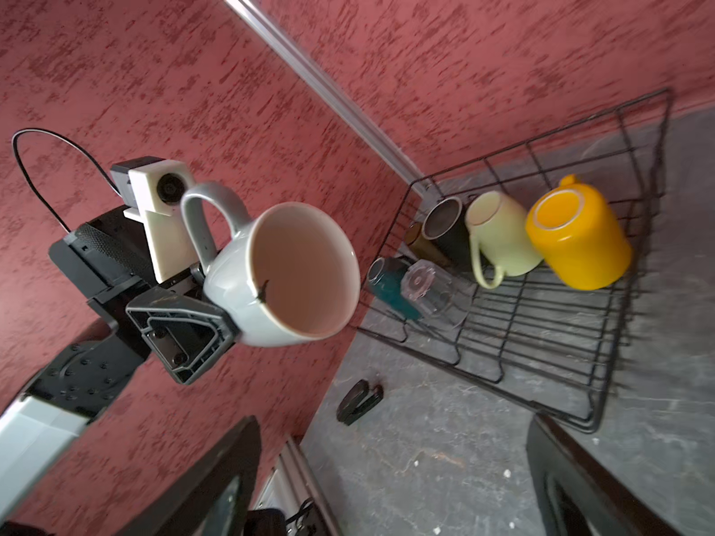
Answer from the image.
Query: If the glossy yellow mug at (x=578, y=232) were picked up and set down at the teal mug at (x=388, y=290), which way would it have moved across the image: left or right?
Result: left
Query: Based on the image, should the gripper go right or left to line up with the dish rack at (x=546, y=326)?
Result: right
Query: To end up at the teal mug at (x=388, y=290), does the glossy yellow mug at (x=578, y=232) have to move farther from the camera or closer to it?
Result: farther
